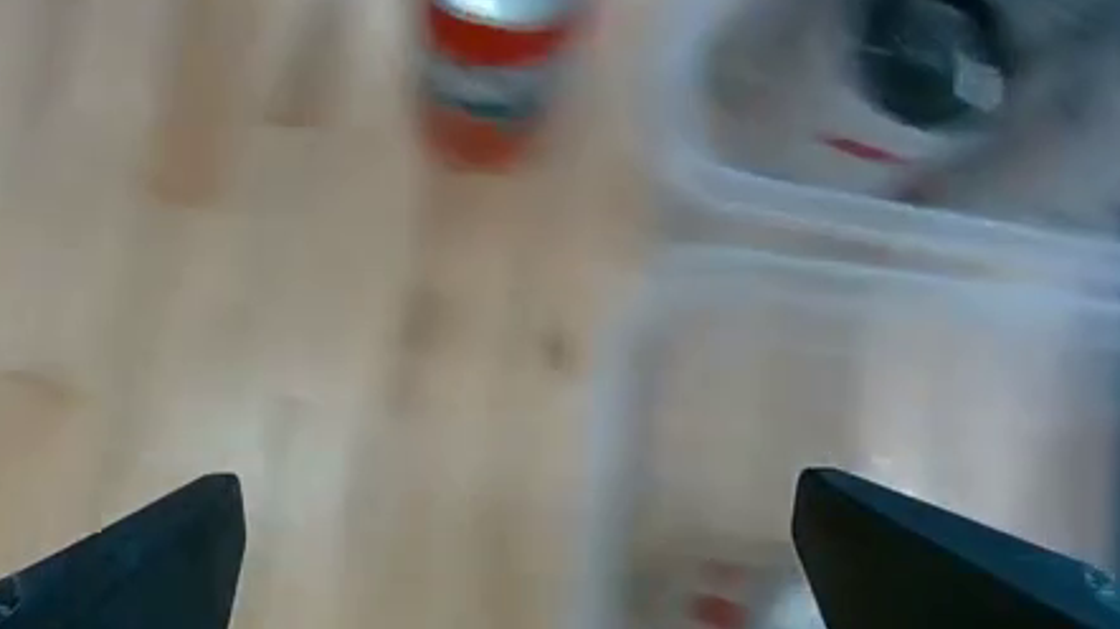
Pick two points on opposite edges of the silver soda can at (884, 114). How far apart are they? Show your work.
Actual size ≈ 5.5 cm
Endpoints: (821, 28), (924, 169)
Apparent size = √((924 - 821)² + (169 - 28)²) = 175 px
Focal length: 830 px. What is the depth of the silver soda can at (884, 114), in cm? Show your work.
Depth = focal length · actual size / apparent size = 830 · 5.5 / 175 = 26.1 cm
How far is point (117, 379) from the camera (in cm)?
37.4
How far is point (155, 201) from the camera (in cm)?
38.5
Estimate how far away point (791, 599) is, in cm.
37.8
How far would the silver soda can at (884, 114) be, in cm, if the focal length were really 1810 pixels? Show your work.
Depth = focal length · actual size / apparent size = 1810 · 5.5 / 175 = 56.9 cm
